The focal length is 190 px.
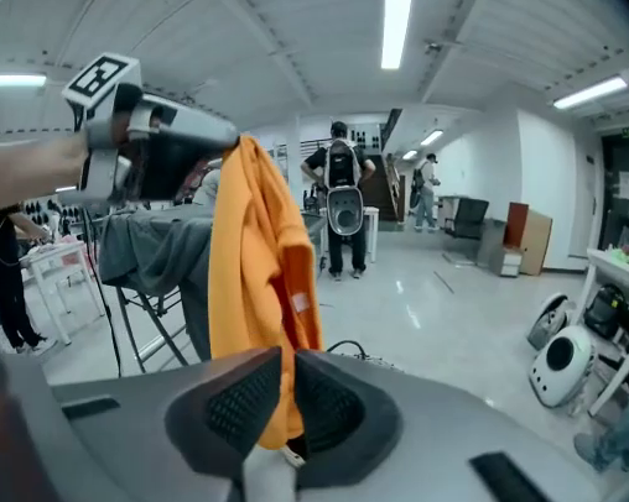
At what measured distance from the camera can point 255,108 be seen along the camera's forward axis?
3.20 m

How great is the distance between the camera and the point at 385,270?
93.89 inches

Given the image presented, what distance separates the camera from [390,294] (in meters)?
1.75

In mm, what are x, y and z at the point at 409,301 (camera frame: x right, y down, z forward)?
(886, 457, 1624)

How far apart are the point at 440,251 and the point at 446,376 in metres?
2.97

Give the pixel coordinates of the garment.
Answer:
[259,261]

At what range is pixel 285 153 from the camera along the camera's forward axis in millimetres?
3480

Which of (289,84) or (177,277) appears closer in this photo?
(177,277)

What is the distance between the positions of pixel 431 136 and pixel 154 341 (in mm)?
6090

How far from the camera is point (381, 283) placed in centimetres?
198.5

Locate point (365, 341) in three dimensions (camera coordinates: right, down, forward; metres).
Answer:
(0.348, 0.595, 1.143)

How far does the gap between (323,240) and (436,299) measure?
166.4 centimetres

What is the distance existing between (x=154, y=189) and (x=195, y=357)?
4.021ft

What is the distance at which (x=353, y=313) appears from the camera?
4.801ft

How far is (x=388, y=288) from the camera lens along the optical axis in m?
1.87

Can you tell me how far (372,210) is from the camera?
2.48m

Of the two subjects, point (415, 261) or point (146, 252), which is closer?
point (146, 252)

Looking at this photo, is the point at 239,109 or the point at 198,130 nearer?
the point at 198,130
